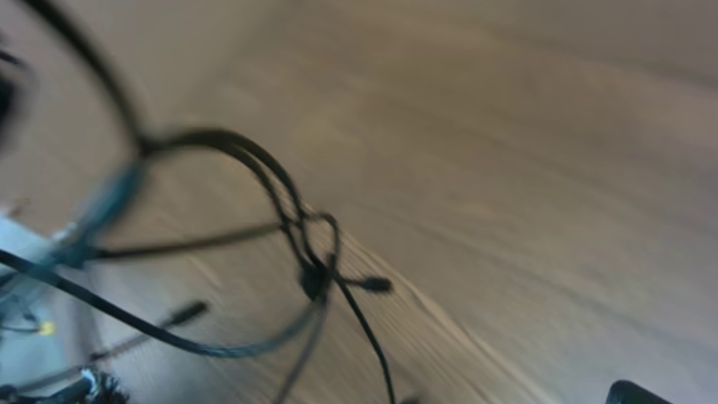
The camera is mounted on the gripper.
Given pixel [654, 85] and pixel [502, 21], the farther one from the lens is pixel [502, 21].
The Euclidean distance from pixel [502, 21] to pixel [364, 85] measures 23.0 centimeters.
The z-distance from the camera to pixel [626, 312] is 42.6 centimeters.
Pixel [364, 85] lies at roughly 79.3 centimeters from the camera.
